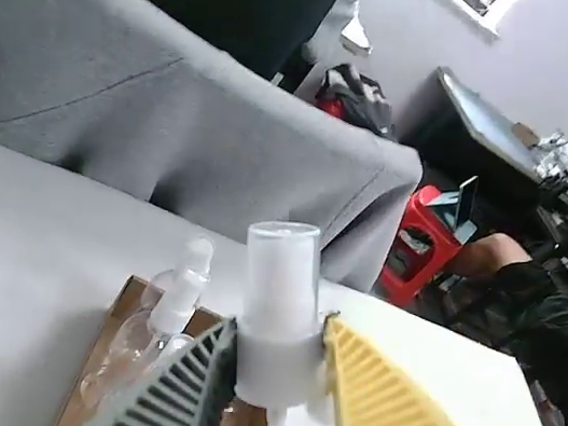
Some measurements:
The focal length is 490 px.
Query: Given 5 cm, is point <136, 409> nearer the camera than that? (yes/no)
Result: No.
Query: Measure how much further back point <567, 79> is relative to point <471, 384>. (Unit: cm)
Result: That's about 214.9 cm.
Query: Point <426, 11> closer than 200 cm to the lens? (yes/no)
Result: No.
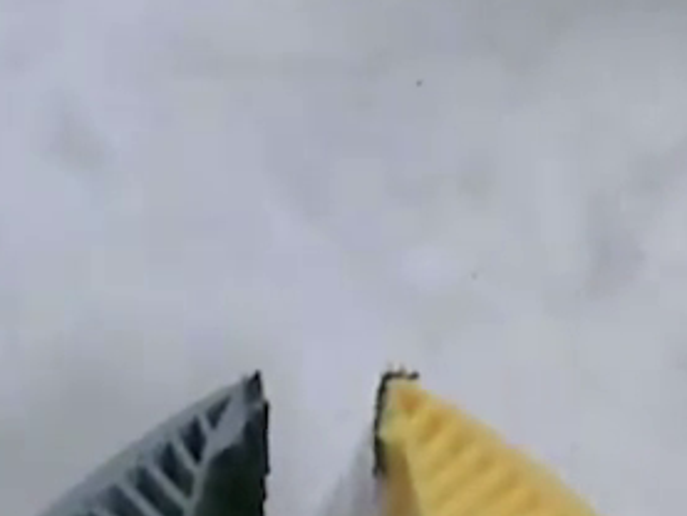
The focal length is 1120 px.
Query: Given 7.9 cm, is point <150, 194> nearer the camera than that? (yes/no)
Result: No.
Query: Point <618, 271> closer than 9 cm to the lens? (yes/no)
Result: No.
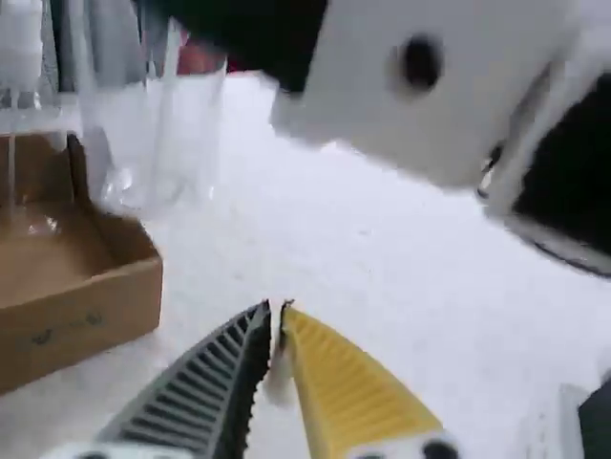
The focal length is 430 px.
Query: Given 30 cm, is point <248, 182> nearer the camera than that? (yes/no)
Result: No.
Query: Point <282, 58> closer than 10 cm to the lens? (yes/no)
Result: Yes.
